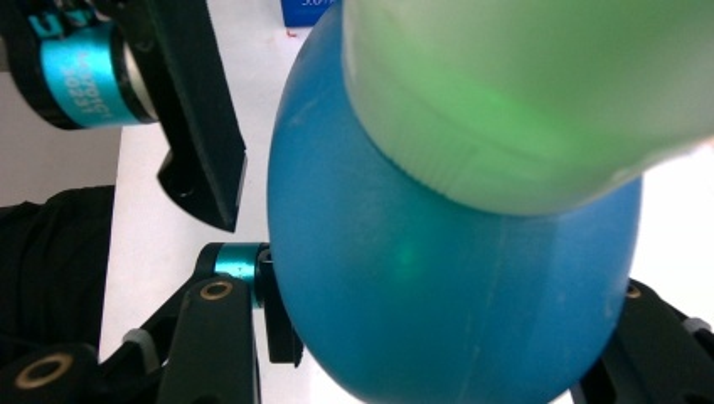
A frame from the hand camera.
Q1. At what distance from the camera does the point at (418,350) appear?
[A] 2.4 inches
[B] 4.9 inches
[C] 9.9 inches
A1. [A]

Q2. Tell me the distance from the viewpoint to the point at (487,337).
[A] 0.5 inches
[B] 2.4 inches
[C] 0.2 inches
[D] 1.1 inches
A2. [B]

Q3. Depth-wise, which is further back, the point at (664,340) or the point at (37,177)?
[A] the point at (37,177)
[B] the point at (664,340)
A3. [A]

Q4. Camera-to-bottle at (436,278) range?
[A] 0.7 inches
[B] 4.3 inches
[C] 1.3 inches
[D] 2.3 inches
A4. [D]

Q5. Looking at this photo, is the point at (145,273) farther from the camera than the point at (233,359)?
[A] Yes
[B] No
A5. [A]

